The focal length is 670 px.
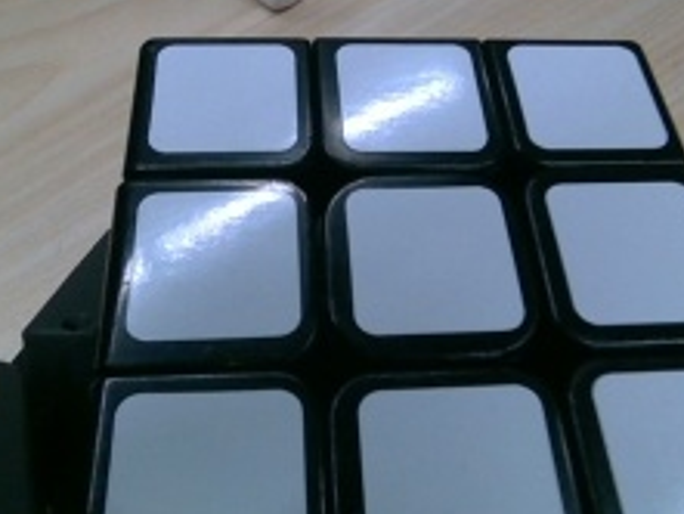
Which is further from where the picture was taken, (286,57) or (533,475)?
(286,57)

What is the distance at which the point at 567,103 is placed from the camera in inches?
3.10

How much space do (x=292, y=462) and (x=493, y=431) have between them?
18 mm

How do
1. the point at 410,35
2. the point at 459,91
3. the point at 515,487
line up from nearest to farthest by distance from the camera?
1. the point at 515,487
2. the point at 459,91
3. the point at 410,35

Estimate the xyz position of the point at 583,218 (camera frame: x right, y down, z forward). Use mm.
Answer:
(25, -4, 71)

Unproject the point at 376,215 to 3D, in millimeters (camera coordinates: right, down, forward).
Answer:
(3, -4, 70)

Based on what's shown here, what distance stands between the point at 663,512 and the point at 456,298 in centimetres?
2.5

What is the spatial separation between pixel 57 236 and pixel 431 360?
4.31 inches

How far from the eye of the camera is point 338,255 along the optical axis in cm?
6.8

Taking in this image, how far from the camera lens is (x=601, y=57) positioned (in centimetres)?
8.3

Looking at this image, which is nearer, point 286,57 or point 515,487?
point 515,487

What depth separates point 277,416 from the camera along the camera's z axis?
0.061m

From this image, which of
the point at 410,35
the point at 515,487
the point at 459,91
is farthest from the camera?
the point at 410,35

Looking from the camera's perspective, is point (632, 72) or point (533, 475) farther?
point (632, 72)

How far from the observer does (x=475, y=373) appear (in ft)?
0.208

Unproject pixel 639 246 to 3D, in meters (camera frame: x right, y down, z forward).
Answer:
(0.031, -0.001, 0.070)

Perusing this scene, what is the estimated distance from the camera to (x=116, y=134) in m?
0.160

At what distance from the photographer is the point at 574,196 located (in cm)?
7.2

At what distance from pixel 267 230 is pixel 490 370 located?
26 millimetres

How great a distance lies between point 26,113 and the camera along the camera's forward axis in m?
0.162

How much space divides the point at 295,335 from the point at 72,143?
117 mm

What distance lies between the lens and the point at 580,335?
0.065 metres

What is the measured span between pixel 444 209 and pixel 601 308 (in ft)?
0.060
